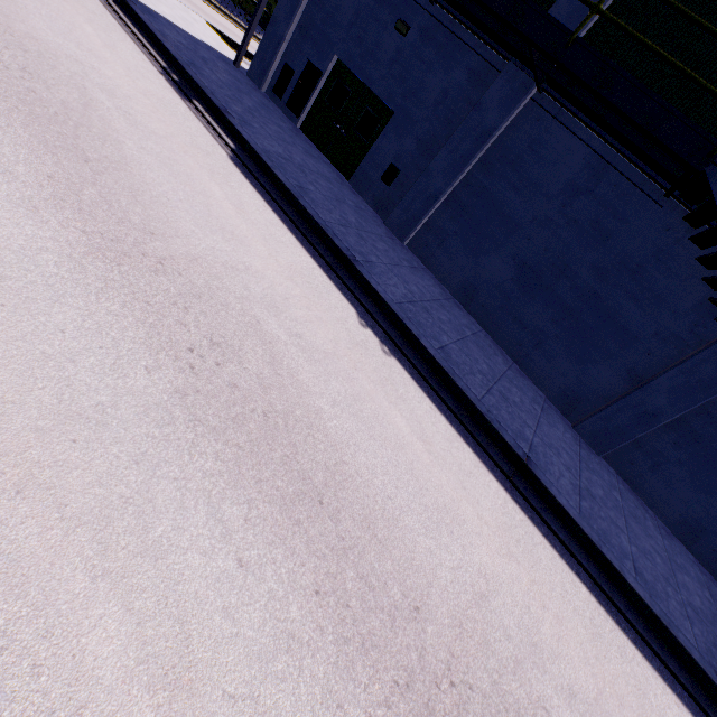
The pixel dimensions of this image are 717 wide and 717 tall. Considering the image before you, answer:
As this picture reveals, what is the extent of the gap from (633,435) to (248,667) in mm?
9930

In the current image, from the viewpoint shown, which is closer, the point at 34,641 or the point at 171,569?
the point at 34,641

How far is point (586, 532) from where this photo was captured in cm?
583

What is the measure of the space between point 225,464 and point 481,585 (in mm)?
3103

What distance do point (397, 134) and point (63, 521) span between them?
11945 millimetres

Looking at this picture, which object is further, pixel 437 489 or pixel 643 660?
pixel 643 660

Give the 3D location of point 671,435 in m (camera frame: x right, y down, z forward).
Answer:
(7.50, 1.84, 8.59)

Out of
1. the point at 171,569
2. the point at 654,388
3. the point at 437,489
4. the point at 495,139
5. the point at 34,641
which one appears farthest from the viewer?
the point at 495,139

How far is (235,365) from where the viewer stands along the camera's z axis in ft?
12.5

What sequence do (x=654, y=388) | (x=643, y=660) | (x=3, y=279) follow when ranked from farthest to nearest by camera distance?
(x=654, y=388), (x=643, y=660), (x=3, y=279)

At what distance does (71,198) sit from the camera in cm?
390

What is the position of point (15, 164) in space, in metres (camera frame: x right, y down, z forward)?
(-3.56, -2.02, 3.72)

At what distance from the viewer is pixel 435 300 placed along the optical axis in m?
9.23

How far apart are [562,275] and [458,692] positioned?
9062mm

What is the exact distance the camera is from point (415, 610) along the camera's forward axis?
3236mm

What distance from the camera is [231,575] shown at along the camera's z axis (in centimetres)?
250

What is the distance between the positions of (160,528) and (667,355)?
10.5 m

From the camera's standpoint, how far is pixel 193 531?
253cm

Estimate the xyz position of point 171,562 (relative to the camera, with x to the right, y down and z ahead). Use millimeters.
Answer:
(-1214, 1331, 2334)

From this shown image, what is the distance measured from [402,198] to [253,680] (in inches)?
439

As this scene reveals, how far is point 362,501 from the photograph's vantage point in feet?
12.1

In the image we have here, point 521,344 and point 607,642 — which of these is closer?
point 607,642

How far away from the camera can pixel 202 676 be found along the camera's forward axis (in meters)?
2.07
